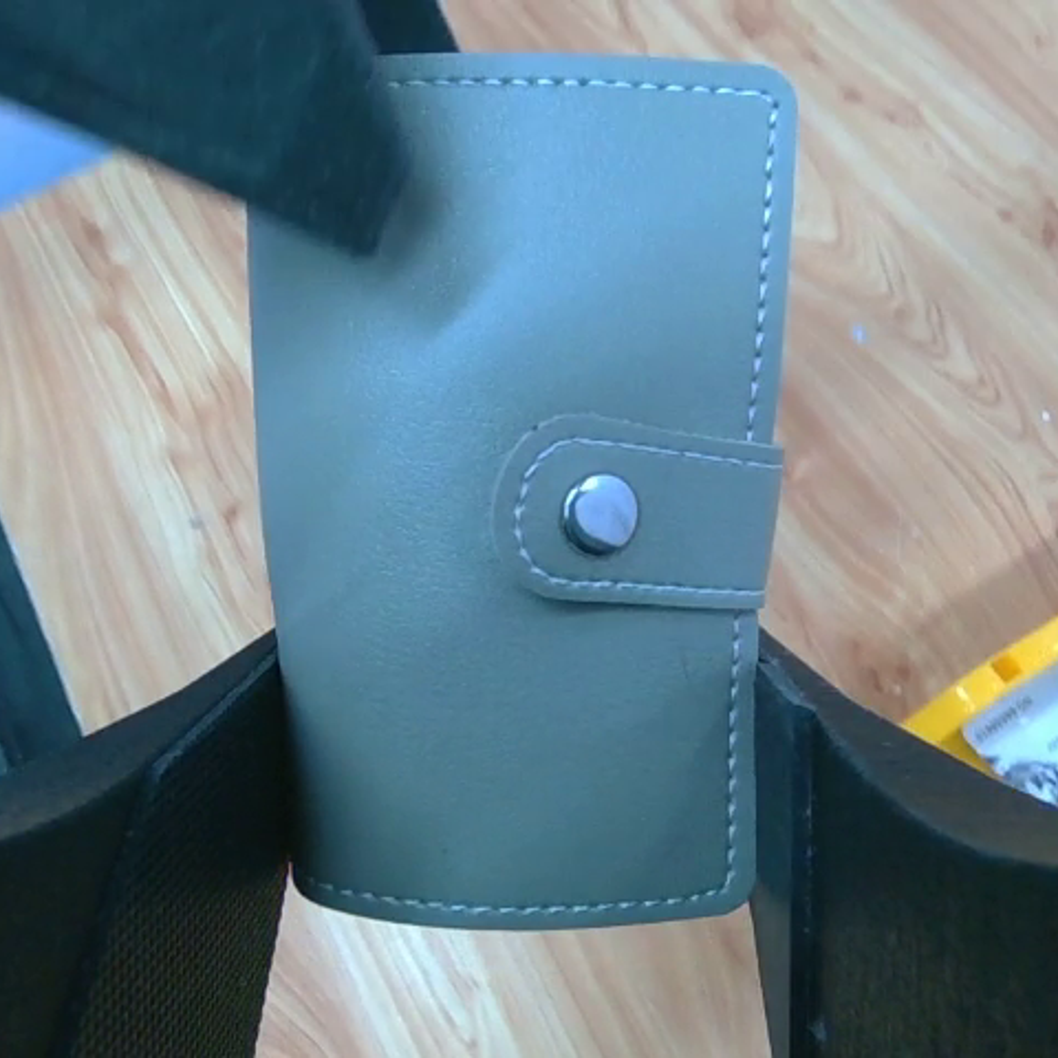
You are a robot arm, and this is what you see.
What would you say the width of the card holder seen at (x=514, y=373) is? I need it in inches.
Around 2.4 inches across.

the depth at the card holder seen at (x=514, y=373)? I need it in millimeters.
The depth is 107 millimeters.

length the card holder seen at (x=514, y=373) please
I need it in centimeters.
I'd say 10.2 centimeters.

